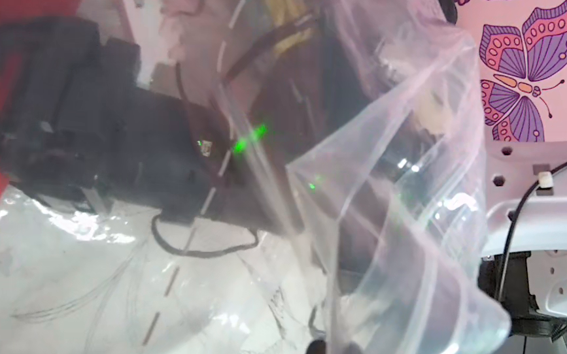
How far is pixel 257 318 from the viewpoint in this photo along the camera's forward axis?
0.352 metres

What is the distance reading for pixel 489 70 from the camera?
2.320ft

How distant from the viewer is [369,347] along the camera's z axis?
93mm

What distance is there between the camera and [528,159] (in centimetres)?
23.0

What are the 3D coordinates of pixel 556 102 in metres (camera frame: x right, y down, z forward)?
(0.442, -0.113, 0.654)

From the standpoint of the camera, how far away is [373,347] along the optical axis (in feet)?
0.306

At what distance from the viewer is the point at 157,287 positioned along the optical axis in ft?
1.032

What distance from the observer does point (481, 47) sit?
2.300 ft

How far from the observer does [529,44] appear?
2.128 ft

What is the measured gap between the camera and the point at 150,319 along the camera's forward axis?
312 millimetres
